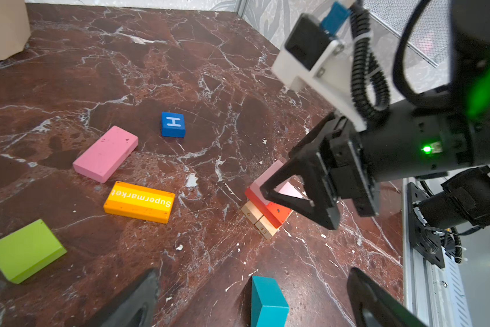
> Between the pink block at (105, 155) and the blue cube at (172, 120), which object is the closer one to the gripper's fingertips?
The pink block
> Which direction, right or left, would a robot push the green cube at (28, 253) to get it to the blue cube at (172, 120)?
Right
> If a person carried the green cube at (28, 253) to the blue cube at (172, 120), would they be moving it farther from the camera or closer to the camera?
Farther
> Is rightward gripper motion going to take it away from the orange block at (138, 202)? Answer yes or no.
Yes
> In the image, to move the green cube at (28, 253) to the blue cube at (172, 120), is the direction down or up?
Up
> Toward the orange block at (138, 202) in the image: is the blue cube at (172, 120) moved up or down?
Down
